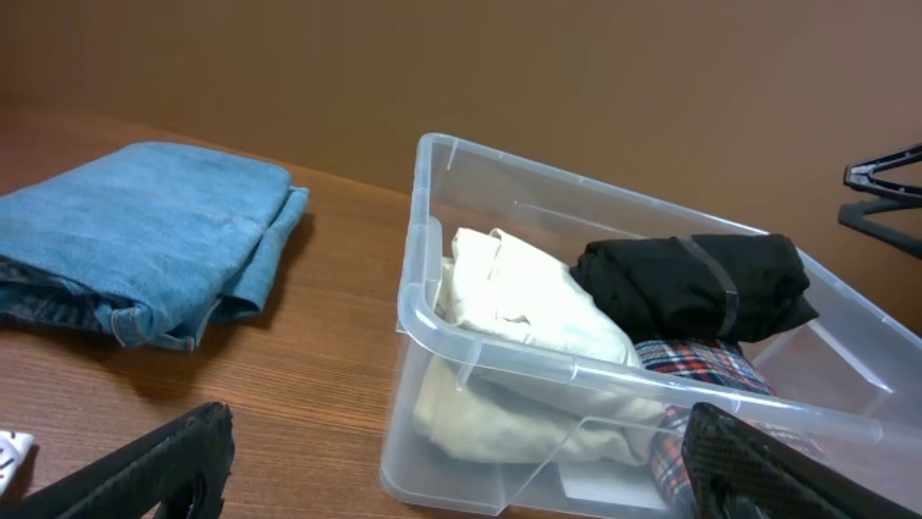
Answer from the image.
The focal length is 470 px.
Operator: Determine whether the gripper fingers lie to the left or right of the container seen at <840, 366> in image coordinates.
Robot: left
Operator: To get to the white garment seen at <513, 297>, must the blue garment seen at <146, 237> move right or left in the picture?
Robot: right
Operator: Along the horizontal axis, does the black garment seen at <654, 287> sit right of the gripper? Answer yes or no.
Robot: yes
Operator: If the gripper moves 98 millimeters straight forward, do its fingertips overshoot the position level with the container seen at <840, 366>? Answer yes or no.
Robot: no
